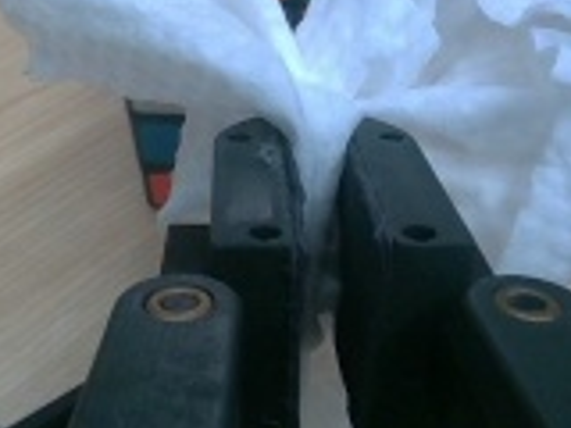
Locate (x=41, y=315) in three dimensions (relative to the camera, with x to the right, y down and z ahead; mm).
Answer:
(-60, 25, 187)

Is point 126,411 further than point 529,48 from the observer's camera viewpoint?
No

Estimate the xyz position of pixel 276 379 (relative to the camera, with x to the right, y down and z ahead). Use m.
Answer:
(-0.001, 0.015, 0.072)

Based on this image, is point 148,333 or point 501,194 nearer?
point 148,333

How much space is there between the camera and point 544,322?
0.063 metres

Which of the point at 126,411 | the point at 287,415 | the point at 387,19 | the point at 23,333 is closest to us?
the point at 126,411

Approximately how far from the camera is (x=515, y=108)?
0.091 metres

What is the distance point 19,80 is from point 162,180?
0.069 meters

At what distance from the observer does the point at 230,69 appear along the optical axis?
85 millimetres

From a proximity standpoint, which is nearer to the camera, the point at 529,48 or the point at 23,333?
the point at 529,48

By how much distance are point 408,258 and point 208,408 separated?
0.079ft

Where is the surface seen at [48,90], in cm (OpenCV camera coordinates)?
(-7.1, -3.7, 22.5)

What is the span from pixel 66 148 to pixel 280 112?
14.2 cm

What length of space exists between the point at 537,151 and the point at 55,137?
6.15 inches

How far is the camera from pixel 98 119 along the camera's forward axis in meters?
0.220

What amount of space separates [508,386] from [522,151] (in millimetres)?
43

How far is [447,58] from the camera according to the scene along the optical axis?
0.322 feet

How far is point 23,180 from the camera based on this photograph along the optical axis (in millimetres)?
208

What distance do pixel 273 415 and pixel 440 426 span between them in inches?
0.62

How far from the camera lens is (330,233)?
3.45 inches

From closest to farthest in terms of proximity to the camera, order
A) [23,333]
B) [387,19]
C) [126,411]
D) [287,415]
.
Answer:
[126,411] → [287,415] → [387,19] → [23,333]

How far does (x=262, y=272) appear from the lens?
0.225 ft

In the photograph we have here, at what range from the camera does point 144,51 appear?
87 mm
